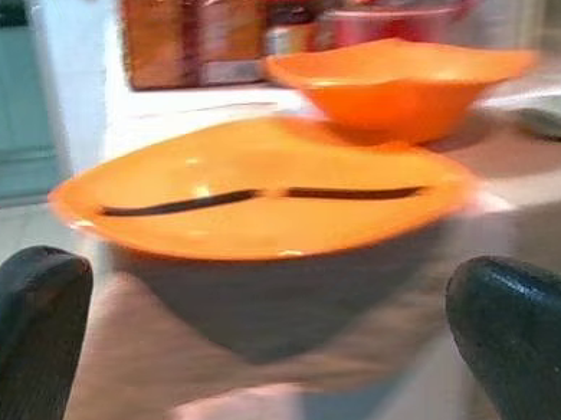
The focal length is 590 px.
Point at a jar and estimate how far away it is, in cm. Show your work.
Location: (294, 6)
Edges: (269, 19), (315, 21)
Span in the image = sqrt((315 - 269)^2 + (21 - 19)^2) = 46 px
Actual span: about 5.2 cm
Depth = focal length * actual span / span in the image = 590 * 5.2 / 46 = 66.7 cm
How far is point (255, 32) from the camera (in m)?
0.688
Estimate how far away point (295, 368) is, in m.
0.333
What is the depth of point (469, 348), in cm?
9.7
